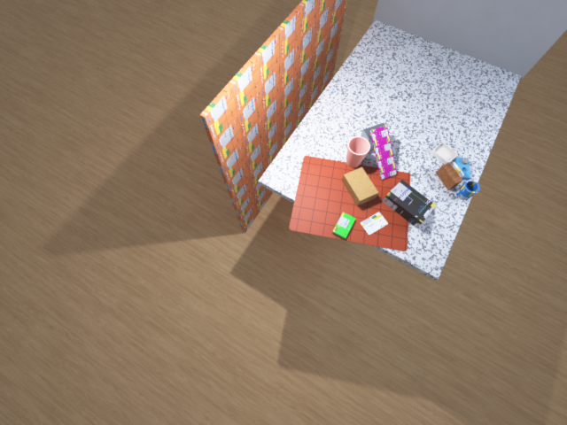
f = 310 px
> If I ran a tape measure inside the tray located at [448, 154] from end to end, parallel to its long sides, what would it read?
73mm.
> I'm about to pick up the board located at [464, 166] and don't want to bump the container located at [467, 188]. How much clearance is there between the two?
37mm.
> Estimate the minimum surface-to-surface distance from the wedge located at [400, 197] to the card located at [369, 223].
43mm.
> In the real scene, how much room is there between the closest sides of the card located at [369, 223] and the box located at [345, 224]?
22mm.
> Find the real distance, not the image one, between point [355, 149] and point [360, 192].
187mm.
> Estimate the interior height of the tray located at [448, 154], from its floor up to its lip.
15mm.
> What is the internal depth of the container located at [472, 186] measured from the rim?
61mm.
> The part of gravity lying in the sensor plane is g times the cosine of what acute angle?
67°.
